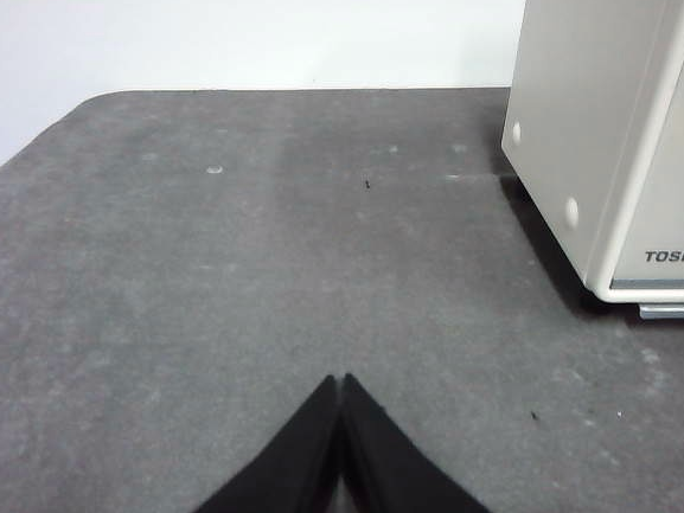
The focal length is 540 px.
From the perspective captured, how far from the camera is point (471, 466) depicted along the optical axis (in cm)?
23.8

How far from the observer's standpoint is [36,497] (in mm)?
227

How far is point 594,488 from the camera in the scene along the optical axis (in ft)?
0.749

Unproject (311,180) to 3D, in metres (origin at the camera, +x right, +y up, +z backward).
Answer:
(-0.027, 0.068, -0.478)

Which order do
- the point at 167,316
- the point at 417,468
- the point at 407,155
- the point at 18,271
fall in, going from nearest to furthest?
the point at 417,468 < the point at 167,316 < the point at 18,271 < the point at 407,155

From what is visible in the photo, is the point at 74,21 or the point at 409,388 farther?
the point at 74,21

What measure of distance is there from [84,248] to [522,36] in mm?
355

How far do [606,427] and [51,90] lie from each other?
0.732 metres

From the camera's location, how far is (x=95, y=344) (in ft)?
1.002

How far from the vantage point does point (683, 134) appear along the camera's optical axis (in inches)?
9.29

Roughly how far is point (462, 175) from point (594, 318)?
201mm

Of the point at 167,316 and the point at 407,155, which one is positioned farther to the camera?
the point at 407,155

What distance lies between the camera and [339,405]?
0.107m

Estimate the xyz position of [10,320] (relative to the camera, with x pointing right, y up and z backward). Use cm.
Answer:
(-19.8, -3.8, -32.3)

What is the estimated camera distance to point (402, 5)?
2.129 ft

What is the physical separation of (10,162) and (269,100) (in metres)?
0.293

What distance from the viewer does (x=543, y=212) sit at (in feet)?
1.178

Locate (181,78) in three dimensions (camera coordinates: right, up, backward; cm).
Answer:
(-20.5, 22.8, -69.5)

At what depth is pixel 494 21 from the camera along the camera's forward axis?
66.1 cm

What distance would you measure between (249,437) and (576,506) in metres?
0.144

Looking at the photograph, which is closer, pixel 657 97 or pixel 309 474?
pixel 309 474

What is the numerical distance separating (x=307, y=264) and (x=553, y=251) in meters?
0.172

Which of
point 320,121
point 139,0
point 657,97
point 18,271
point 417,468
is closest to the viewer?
point 417,468
